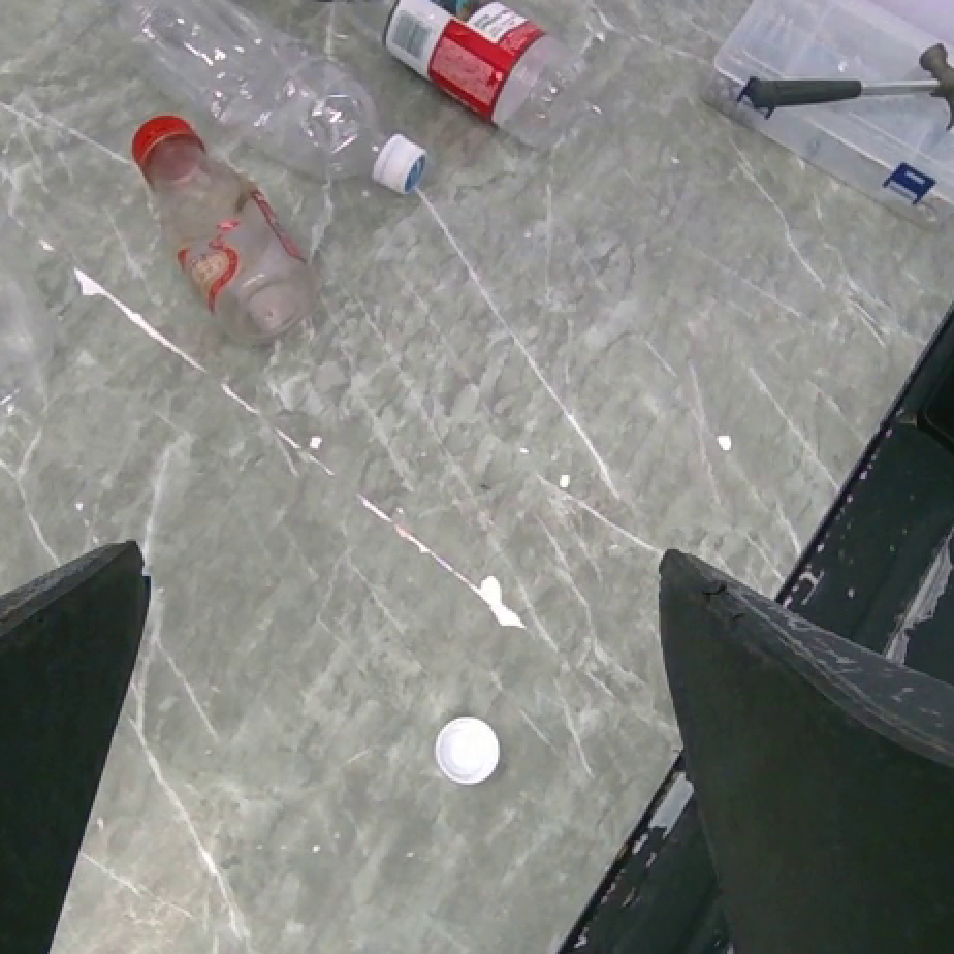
<question>Which has less clearance from the photo's top edge, the red-labelled bottle near <240, 257> or the bottle cap near <465, 738>?</question>
<answer>The red-labelled bottle</answer>
<question>Interpolating halfway from the red-labelled bottle near <240, 257> toward the bottle cap near <465, 738>, is the new point to the right or left of where you started?</question>
<answer>Right</answer>
<question>If the photo is rotated 90 degrees clockwise, which ends up farther left: the red-labelled bottle near <240, 257> or the bottle cap near <465, 738>?</question>
<answer>The bottle cap</answer>
<question>If a grasp were aimed at the exact centre of this view, on which side of the gripper would the red-labelled bottle near <240, 257> be, right or left?</question>
<answer>Left</answer>
